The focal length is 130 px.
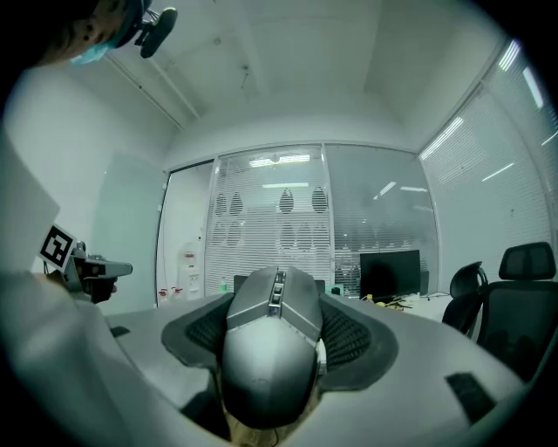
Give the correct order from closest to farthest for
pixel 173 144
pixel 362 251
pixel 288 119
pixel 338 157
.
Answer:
pixel 362 251, pixel 338 157, pixel 288 119, pixel 173 144

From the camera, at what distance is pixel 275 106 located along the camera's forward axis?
140.9cm

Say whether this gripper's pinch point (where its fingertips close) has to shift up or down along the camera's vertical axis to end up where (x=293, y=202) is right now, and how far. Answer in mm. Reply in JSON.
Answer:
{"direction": "up", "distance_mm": 276}

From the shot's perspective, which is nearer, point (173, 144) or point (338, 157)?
point (338, 157)

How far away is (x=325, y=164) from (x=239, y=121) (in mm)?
1295

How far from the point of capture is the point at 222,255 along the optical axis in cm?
122.5

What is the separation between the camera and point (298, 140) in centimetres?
127.4

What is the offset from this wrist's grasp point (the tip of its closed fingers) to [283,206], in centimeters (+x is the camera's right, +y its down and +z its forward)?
(4.7, -24.4, 111.4)

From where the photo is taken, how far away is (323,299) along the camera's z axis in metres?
0.087

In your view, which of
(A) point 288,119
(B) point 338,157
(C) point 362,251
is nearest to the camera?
(C) point 362,251

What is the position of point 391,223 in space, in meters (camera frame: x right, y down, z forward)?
(1.054, -0.028, 1.015)

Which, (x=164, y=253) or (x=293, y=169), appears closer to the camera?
(x=293, y=169)

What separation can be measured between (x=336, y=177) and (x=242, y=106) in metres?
1.737

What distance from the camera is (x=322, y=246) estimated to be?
43.59 inches

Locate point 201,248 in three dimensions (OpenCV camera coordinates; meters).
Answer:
(-0.784, 0.217, 1.210)

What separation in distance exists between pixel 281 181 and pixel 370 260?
1.048 m

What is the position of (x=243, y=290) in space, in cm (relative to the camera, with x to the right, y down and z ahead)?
(-2.8, 5.0, 9.6)

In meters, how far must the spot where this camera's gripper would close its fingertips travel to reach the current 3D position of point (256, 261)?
1.115

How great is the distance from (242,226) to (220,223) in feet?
0.860

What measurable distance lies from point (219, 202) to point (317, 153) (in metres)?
1.171

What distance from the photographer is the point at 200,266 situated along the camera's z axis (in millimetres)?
1184

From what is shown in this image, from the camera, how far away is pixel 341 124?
4.062 feet

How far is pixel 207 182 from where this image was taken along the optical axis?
1433 mm

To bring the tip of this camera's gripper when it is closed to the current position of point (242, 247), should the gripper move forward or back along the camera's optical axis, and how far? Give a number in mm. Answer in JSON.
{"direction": "forward", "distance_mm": 1108}

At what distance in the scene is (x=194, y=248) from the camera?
1352 mm

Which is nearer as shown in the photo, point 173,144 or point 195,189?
point 195,189

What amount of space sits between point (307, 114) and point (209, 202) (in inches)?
61.76
